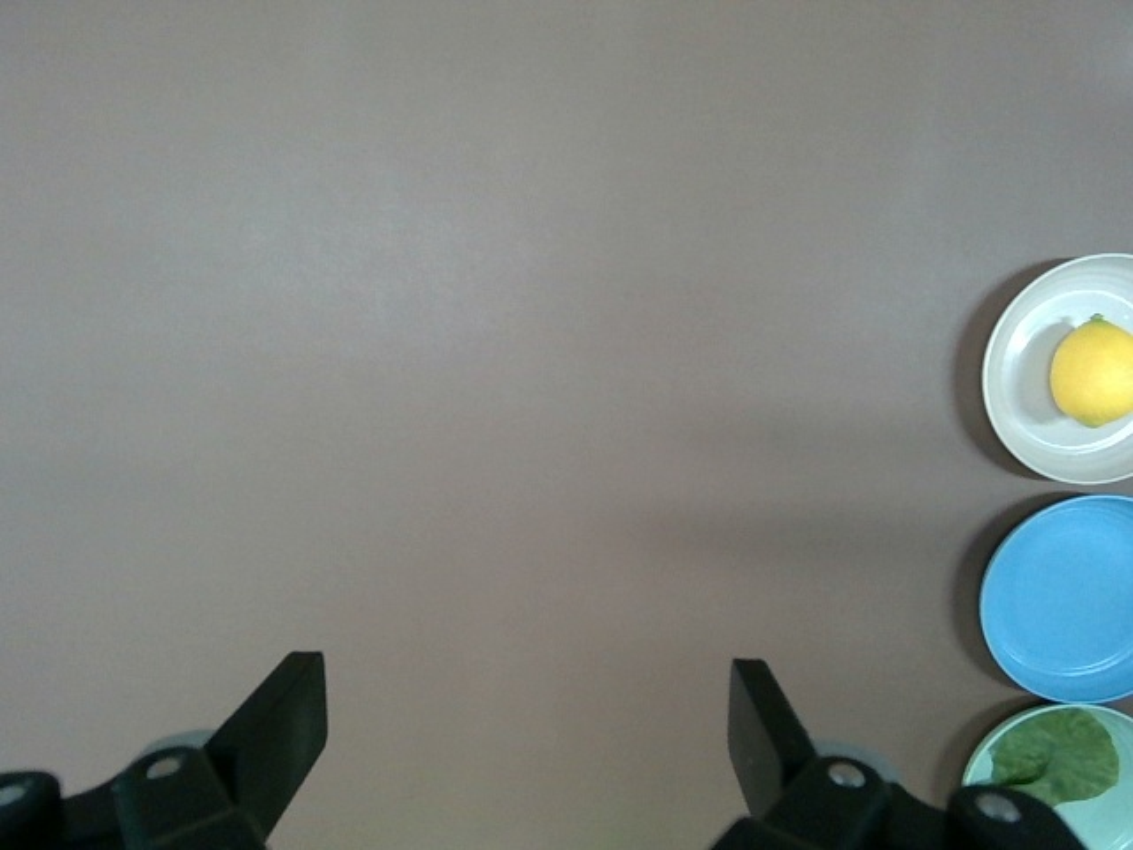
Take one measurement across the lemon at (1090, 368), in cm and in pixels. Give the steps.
Physical size ~ 8.9 cm
Edge pixels: (1090, 319), (1090, 425)
Size in pixels = 425 - 319 = 106 px
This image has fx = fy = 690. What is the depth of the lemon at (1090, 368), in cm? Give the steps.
Distance from the camera = focal length * physical size / size in pixels = 690 * 8.9 / 106 = 57.9 cm
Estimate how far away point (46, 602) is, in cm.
66.2
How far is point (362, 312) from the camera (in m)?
0.62
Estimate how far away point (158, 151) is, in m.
0.60
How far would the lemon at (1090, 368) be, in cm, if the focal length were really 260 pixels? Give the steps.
Distance from the camera = focal length * physical size / size in pixels = 260 * 8.9 / 106 = 21.8 cm
